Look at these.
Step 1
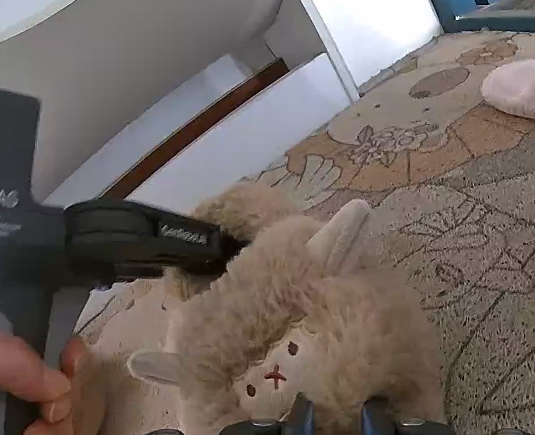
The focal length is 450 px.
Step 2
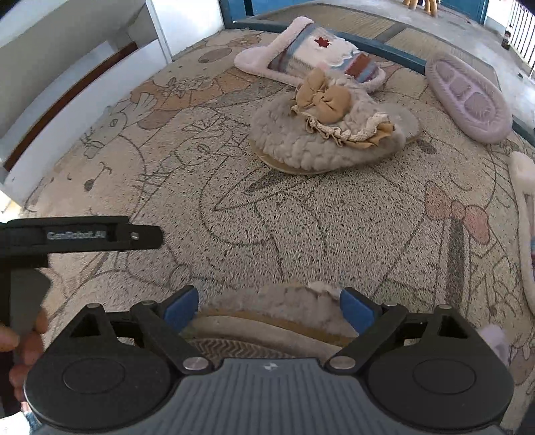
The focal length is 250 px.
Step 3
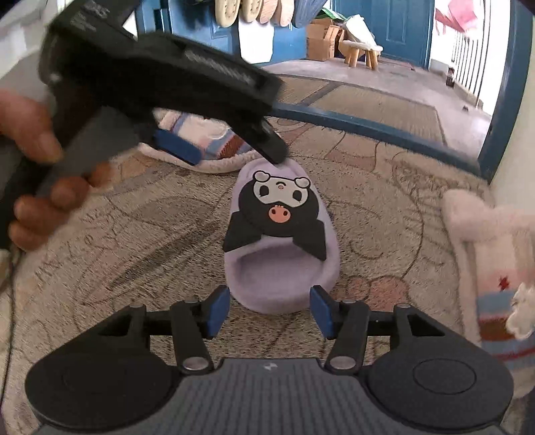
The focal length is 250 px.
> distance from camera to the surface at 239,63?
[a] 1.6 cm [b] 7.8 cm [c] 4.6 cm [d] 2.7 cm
b
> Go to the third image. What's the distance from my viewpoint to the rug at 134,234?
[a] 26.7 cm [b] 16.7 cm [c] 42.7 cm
a
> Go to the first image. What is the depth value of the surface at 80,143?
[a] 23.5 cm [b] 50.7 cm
b
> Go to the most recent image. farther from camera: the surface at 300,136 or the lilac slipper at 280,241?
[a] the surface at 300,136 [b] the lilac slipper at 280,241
a
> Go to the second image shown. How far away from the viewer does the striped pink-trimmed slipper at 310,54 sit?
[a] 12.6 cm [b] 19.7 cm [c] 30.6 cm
c
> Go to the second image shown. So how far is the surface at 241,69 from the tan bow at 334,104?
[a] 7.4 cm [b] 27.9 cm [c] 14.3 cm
b
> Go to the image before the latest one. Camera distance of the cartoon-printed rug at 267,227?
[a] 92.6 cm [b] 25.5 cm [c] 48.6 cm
b
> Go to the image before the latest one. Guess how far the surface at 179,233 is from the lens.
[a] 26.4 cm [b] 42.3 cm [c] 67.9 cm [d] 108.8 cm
a
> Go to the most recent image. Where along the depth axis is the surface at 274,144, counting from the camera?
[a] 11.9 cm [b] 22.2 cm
a
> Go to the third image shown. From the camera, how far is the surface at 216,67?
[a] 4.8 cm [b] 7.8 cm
b
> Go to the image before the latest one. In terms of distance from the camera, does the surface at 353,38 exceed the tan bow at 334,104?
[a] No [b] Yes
b
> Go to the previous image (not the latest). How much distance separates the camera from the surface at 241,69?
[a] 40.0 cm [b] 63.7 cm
a
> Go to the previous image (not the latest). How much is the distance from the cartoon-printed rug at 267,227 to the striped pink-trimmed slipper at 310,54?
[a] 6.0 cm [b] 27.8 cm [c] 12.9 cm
b
